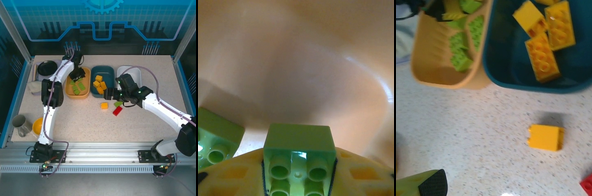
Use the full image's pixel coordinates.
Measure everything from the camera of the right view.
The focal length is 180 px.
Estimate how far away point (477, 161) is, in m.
0.313
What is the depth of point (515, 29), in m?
0.292
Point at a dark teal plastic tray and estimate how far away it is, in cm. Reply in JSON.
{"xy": [591, 51], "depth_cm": 24.5}
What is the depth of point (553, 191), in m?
0.250
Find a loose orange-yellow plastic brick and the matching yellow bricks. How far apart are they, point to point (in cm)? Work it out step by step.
Loose orange-yellow plastic brick: at (545, 137), depth ≈ 23.2 cm
Matching yellow bricks: at (543, 57), depth ≈ 25.1 cm
Offset in the image plane ≈ 10.9 cm
Depth offset = 25.1 - 23.2 = 1.9 cm
Total distance = √(offset in the image plane² + depth offset²) = √(10.9² + 1.9²) = 11.1 cm
